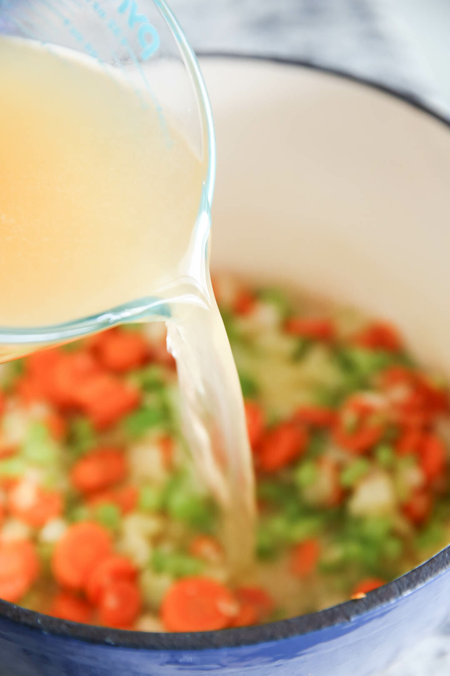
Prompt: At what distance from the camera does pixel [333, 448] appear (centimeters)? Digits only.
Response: 41.3

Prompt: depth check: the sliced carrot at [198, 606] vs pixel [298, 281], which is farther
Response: pixel [298, 281]

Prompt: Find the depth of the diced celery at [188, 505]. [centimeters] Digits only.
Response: 39.1

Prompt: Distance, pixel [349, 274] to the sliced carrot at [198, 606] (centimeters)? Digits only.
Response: 14.8

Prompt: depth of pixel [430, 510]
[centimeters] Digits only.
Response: 39.1

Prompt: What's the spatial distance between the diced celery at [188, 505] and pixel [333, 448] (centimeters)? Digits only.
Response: 5.8

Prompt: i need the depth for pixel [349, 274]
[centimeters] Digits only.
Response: 43.9

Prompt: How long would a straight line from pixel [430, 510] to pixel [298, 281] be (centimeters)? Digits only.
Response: 11.2

